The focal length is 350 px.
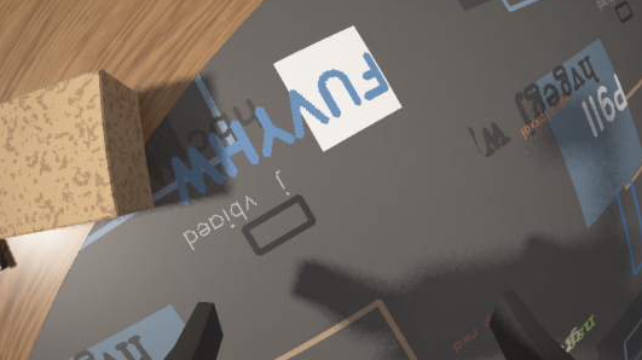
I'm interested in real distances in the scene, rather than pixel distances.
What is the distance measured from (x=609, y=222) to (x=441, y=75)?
169mm

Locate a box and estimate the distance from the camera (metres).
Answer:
[56,158], 0.104 metres

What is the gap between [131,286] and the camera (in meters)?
0.148

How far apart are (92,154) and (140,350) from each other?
0.105 metres

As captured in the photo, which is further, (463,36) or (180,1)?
(463,36)

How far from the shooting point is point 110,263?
14.7 centimetres

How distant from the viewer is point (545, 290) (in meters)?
0.182

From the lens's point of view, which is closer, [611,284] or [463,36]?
[463,36]

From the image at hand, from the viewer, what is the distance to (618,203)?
193 millimetres

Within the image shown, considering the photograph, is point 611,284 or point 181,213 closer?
point 181,213

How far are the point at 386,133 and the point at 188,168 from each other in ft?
0.310

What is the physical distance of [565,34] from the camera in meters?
0.185

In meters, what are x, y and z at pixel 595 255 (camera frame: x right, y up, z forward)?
(0.190, -0.054, 0.189)

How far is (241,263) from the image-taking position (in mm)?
156

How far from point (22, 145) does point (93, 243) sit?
62mm

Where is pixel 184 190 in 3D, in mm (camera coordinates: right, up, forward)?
(-62, -5, 152)

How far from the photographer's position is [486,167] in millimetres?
174

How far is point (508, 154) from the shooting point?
0.177 metres
